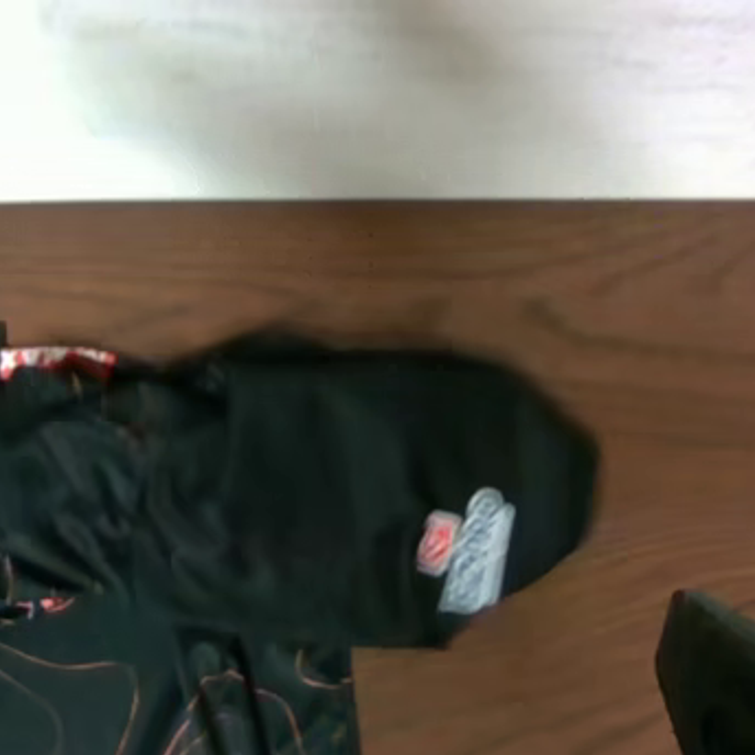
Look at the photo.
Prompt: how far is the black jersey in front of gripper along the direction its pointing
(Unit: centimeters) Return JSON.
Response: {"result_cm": 24.0}

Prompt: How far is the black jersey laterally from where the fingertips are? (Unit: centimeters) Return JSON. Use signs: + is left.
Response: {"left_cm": 2.5}

